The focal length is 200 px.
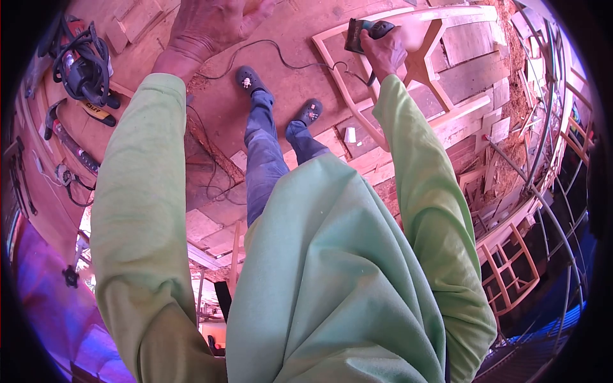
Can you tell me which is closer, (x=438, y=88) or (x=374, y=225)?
(x=374, y=225)

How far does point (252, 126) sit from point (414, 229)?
738mm

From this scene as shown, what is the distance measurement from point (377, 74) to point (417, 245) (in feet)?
1.04

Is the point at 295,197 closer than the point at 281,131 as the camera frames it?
Yes

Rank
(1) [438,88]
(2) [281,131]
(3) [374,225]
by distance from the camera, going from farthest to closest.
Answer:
1. (2) [281,131]
2. (1) [438,88]
3. (3) [374,225]

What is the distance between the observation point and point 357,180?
221 mm

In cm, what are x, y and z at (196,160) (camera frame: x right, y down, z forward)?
(-77.4, -21.1, 125.3)

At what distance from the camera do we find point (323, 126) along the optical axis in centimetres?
122.4

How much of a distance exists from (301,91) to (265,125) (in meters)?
0.40

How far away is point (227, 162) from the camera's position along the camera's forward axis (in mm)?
1337

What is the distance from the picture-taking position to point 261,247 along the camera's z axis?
164 millimetres

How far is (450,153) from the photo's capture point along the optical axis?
1.58 metres

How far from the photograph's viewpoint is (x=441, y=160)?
0.23 m

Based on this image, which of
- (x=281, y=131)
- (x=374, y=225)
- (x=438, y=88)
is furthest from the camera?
(x=281, y=131)

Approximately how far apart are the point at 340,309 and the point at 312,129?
3.905 feet

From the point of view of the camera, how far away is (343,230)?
18.3cm

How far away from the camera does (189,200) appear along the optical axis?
5.127ft

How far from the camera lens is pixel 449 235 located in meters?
0.18

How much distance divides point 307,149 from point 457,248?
0.82 m

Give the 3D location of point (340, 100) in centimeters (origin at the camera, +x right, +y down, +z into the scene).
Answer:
(22.8, -56.1, 112.3)

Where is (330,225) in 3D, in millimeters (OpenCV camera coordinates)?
(26, 34, 186)

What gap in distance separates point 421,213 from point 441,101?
2.673ft
